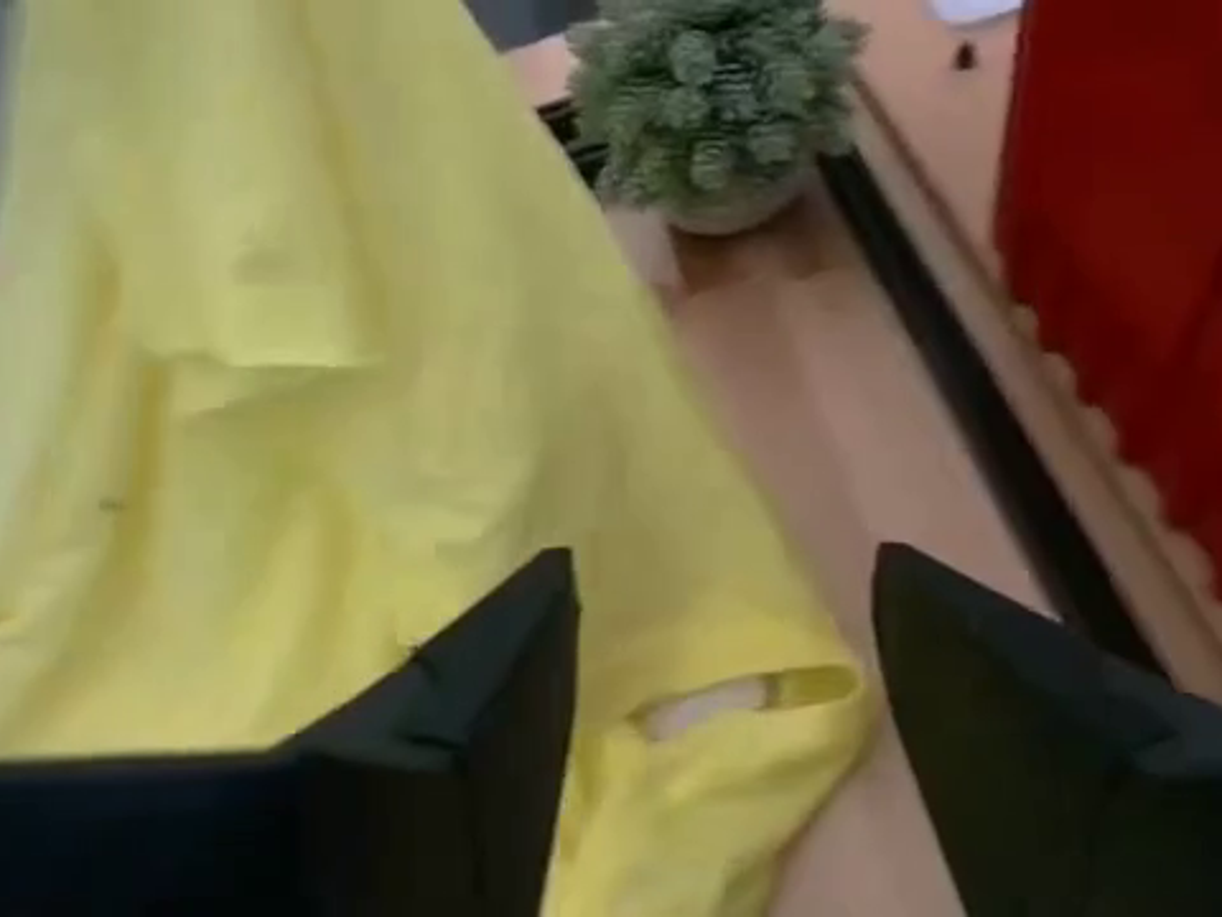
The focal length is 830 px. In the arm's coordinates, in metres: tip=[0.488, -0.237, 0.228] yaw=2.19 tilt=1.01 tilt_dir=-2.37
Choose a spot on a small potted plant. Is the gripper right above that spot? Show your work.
Small potted plant: at (709, 103)
Where the gripper would land: (834, 886)
Gap right in the image ~ -0.013 m
Gap up in the image ~ 0.298 m
Image right, in the arm's axes = (cos(yaw), sin(yaw)) = (cos(2.19), sin(2.19)) = (-0.580, 0.814)
Image up, in the arm's axes = (-sin(yaw), cos(yaw)) = (-0.814, -0.580)
Move = gap right * image right + gap up * image up = -0.013 * (-0.580, 0.814) + 0.298 * (-0.814, -0.580) = (-0.235, -0.183) m
Target = tip + move = (0.488, -0.237) + (-0.235, -0.183) = (0.253, -0.420) m
Length of the move = sqrt((-0.235)**2 + (-0.183)**2) = 0.298 m
Lined up (within 0.02 m)? 0.298 >= 0.02, so no
